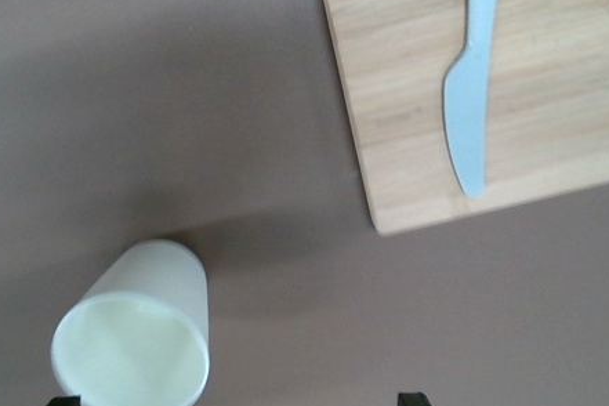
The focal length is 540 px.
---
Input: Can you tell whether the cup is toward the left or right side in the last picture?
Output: left
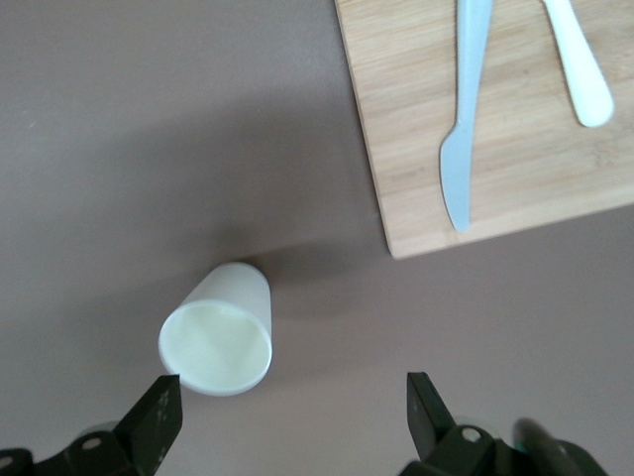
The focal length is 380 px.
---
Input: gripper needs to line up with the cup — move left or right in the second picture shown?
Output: left
